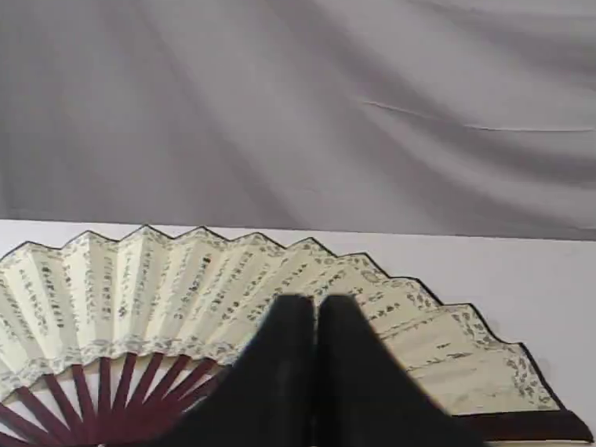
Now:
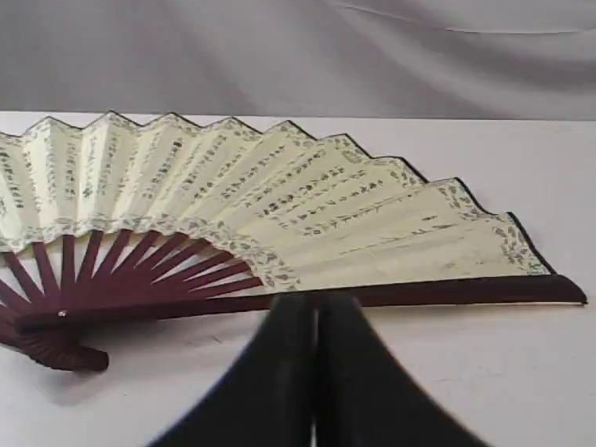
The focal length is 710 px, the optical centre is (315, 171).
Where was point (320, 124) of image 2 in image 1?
[342, 238]
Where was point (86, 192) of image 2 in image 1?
[121, 311]
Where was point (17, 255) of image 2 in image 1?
[57, 377]
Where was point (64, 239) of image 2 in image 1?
[101, 362]
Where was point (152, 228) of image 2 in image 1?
[182, 352]
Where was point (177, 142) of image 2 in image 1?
[206, 258]
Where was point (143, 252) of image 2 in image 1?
[174, 378]
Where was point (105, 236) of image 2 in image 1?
[138, 359]
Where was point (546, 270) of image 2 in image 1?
[555, 405]
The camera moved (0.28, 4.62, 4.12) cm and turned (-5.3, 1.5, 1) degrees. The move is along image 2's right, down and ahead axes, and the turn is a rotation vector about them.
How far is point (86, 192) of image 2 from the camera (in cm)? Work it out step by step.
In image 1: (121, 311)
Lens distortion: small
Without the rotation = (121, 311) rotated by (5.3, -1.5, -1) degrees = (106, 248)
Parallax in y = 248 - 192 = 56 px
Pixels from centre = 248 - 171 = 77 px
Depth = (focal length × move down - pixels from centre × move ahead) / parallax = (710 × 4.62 - 77 × 4.12) / 56 = (3280.2 - 317.24) / 56 = 2962.96 / 56 = 52.9 cm
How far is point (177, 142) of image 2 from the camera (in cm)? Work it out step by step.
In image 1: (206, 258)
Lens distortion: small
Without the rotation = (206, 258) rotated by (5.3, -1.5, -1) degrees = (189, 194)
Parallax in y = 194 - 142 = 52 px
Pixels from centre = 194 - 171 = 23 px
Depth = (focal length × move down - pixels from centre × move ahead) / parallax = (710 × 4.62 - 23 × 4.12) / 52 = (3280.2 - 94.76) / 52 = 3185.44 / 52 = 61.3 cm
